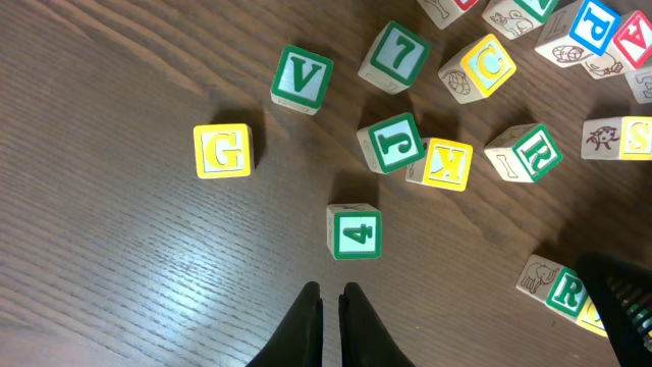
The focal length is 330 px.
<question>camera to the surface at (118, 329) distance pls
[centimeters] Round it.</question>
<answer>22 centimeters</answer>
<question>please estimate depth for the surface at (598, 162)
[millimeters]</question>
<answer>260 millimeters</answer>
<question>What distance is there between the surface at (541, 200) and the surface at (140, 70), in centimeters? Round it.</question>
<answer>30 centimeters</answer>
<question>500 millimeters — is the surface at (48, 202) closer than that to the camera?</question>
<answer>yes</answer>
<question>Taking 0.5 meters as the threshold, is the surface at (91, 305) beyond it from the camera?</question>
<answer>no</answer>
